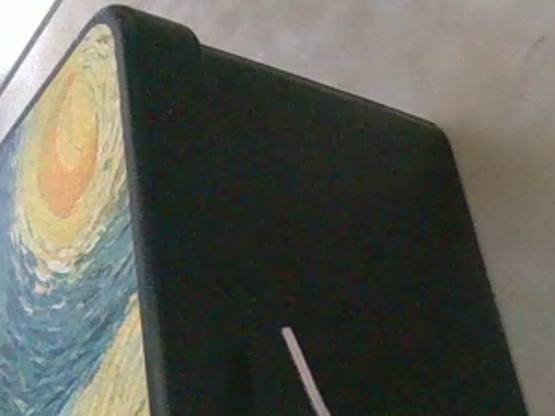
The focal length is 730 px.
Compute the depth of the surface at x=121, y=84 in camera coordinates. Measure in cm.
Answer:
12.0
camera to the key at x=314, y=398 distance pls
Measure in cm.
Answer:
10.4
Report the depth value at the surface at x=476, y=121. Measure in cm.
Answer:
16.9
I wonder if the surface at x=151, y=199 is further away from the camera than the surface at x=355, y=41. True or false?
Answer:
false
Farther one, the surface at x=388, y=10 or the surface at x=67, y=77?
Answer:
surface at x=388, y=10
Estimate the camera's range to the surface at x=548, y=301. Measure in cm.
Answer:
14.7
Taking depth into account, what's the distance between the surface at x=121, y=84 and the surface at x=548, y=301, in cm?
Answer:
9.4
